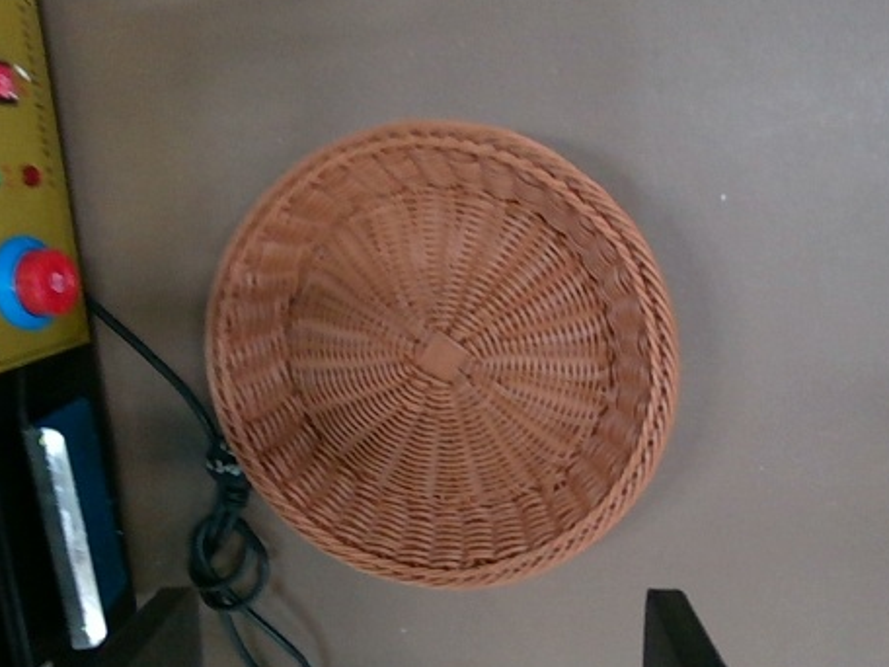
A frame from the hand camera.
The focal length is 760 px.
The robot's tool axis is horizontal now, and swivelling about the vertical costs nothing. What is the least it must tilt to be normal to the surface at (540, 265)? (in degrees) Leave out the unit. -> 86
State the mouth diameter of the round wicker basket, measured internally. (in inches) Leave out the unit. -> 10.7
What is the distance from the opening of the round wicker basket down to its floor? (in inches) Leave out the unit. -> 1.7
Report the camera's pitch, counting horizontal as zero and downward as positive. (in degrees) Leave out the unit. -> 74
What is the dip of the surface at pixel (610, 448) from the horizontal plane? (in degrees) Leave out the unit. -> 57
